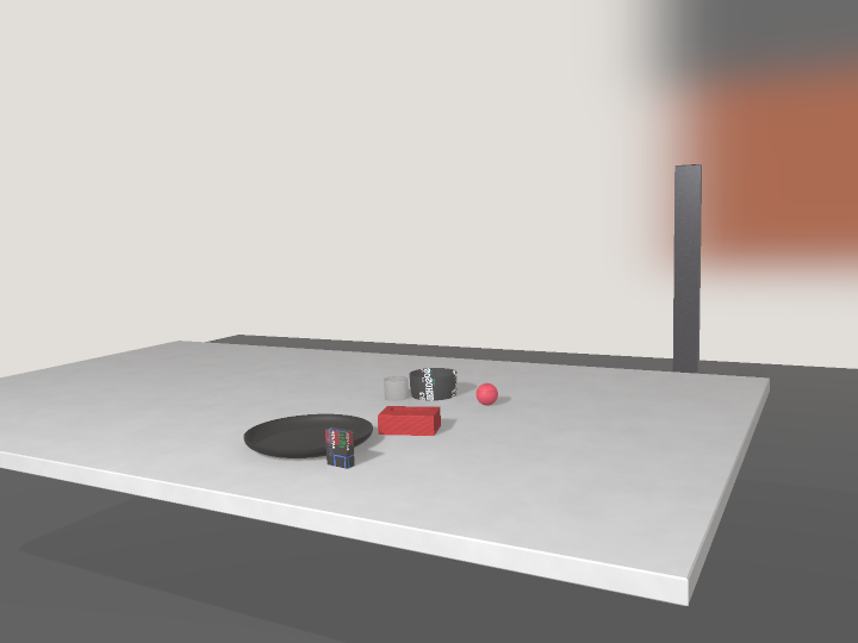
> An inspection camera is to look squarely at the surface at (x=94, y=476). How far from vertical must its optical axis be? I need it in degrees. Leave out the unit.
89
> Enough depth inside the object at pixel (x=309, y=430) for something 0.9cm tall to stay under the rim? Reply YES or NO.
YES.
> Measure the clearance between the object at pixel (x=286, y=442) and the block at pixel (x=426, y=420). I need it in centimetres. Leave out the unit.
1.2
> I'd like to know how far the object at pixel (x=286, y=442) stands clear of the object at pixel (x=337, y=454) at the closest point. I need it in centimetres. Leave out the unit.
0.8
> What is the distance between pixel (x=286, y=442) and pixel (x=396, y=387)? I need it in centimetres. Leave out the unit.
32.2
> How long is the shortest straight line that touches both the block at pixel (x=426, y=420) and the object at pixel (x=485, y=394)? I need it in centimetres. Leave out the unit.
14.3
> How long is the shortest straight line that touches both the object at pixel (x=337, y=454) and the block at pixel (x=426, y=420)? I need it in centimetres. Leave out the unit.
15.0
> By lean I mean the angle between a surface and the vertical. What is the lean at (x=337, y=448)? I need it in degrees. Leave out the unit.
0
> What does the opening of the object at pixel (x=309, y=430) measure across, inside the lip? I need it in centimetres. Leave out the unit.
20.7
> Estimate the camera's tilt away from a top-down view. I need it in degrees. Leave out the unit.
82
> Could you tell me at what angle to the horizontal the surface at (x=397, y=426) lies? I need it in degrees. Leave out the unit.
90
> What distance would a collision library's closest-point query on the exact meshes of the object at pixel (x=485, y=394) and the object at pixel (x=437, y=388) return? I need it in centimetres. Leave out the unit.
7.1
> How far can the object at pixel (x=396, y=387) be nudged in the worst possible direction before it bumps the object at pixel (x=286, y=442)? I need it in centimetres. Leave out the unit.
19.6
